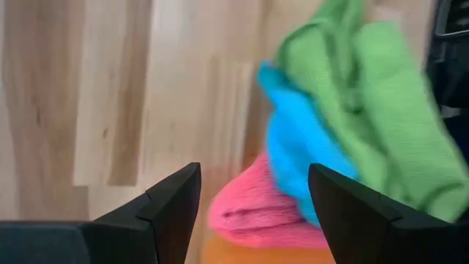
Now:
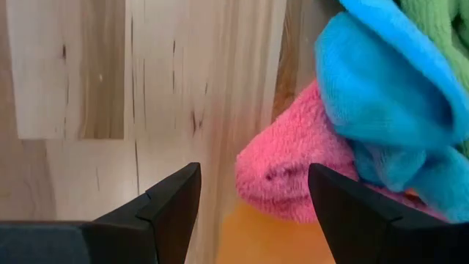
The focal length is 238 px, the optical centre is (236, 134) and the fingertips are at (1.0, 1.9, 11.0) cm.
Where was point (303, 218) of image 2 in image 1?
[254, 243]
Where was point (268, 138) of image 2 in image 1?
[233, 188]
